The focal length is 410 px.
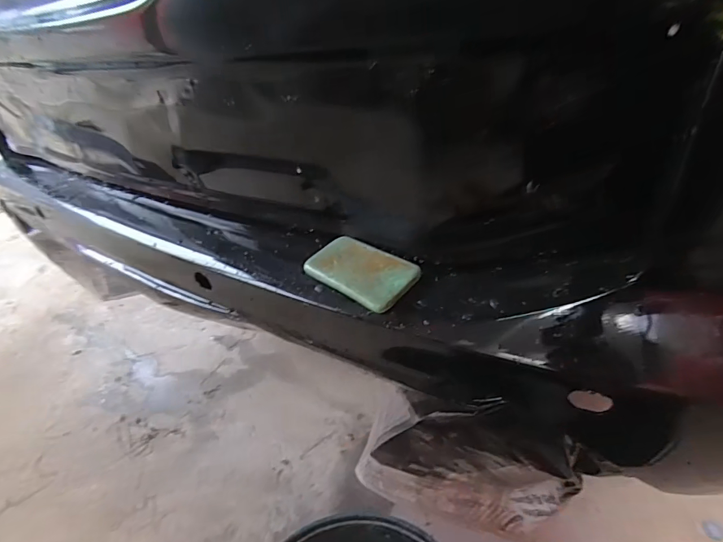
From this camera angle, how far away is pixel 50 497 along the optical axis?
964 millimetres

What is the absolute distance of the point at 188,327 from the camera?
1.44 meters

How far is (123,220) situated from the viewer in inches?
27.61

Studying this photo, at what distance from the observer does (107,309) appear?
5.100 ft

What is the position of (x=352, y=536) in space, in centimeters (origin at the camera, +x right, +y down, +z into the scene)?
(-1.4, 43.7, 67.9)

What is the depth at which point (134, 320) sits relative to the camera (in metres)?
1.50

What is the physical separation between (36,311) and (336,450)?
1.37 meters

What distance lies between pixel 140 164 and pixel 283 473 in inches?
29.59

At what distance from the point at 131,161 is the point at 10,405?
1.14 metres

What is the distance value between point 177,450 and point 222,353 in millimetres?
326

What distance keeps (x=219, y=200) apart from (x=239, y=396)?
0.78 m

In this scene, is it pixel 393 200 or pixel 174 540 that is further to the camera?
pixel 174 540

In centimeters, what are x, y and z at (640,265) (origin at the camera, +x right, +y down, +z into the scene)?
(19.5, -0.4, 28.9)

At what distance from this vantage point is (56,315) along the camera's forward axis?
5.106 ft

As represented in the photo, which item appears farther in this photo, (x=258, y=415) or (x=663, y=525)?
(x=258, y=415)

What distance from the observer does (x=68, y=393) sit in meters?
1.24

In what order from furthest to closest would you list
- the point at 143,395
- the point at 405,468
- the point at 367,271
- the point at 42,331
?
the point at 42,331, the point at 143,395, the point at 405,468, the point at 367,271

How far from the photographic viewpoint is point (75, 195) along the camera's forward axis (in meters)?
0.71

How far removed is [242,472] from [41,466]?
0.53 metres

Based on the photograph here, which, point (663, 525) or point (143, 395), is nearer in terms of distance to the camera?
point (663, 525)

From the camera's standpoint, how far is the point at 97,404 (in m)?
1.19

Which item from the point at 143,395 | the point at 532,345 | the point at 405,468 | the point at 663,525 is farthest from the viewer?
the point at 143,395

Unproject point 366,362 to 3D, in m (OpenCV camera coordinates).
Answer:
(0.005, 0.096, 0.430)
